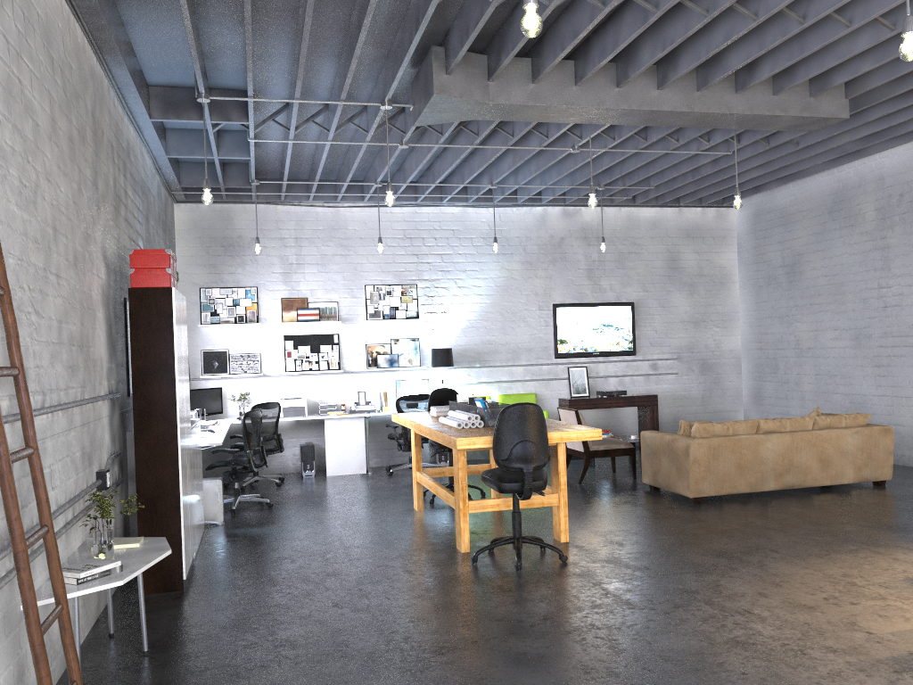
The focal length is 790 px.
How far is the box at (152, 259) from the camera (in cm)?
540.1
